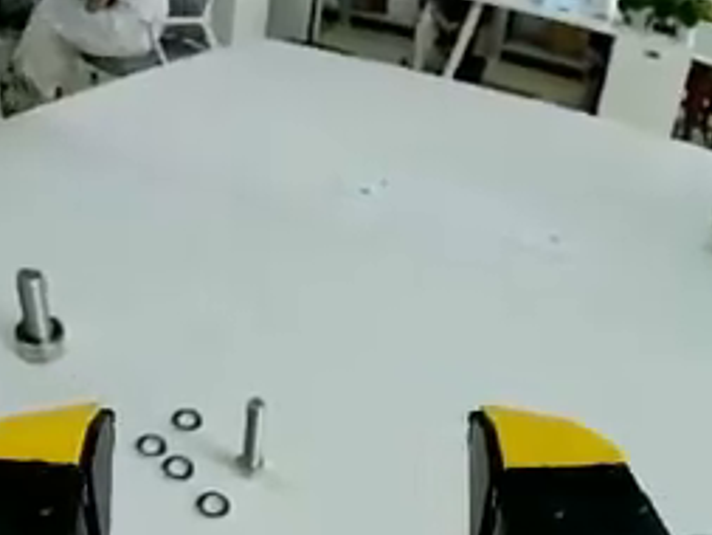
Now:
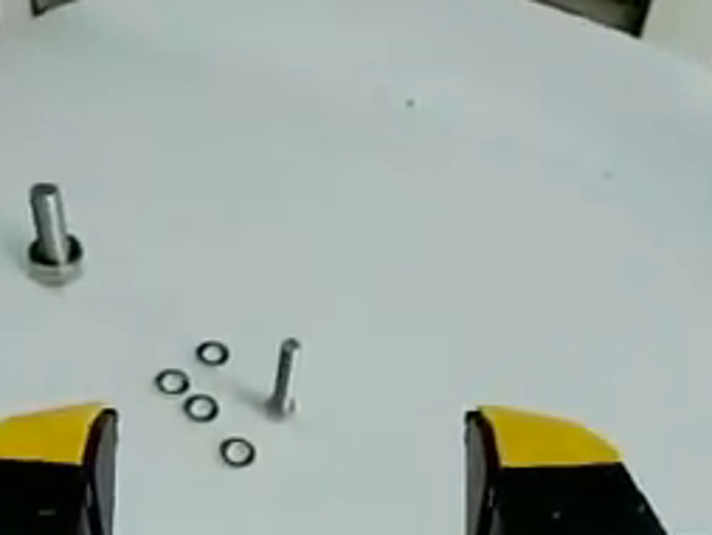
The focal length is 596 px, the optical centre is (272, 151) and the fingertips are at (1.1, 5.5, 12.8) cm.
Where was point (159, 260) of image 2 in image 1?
[135, 335]
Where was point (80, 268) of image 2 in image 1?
[62, 347]
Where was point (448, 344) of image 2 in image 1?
[410, 401]
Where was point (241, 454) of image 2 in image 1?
[216, 506]
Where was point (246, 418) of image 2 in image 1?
[220, 474]
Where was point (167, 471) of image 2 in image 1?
[149, 523]
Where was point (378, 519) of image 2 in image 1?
out of view
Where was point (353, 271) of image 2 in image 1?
[316, 342]
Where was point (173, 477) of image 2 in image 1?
[154, 528]
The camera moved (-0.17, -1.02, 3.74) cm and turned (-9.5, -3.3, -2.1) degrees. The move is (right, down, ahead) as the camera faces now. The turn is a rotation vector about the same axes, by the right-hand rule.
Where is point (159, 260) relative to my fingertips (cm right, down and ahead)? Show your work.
In image 1: (135, 335)
Lens distortion: too large to triangulate
Estimated depth ≈ 37.9 cm
Right of the camera ≈ -7.4 cm
Down from the camera ≈ 7.1 cm
Offset = (right, down, depth) − fingertips = (-7.4, 7.1, 37.9) − (1.1, 5.5, 12.8) = (-8.5, 1.6, 25.1) cm
Between the fingers? no
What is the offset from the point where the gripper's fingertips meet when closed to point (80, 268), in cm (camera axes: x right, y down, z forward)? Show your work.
In image 1: (62, 347)
Lens distortion: too large to triangulate
Estimated depth ≈ 36.1 cm
Right of the camera ≈ -12.3 cm
Down from the camera ≈ 7.5 cm
Offset = (right, down, depth) − fingertips = (-12.3, 7.5, 36.1) − (1.1, 5.5, 12.8) = (-13.4, 2.0, 23.3) cm
Between the fingers? no
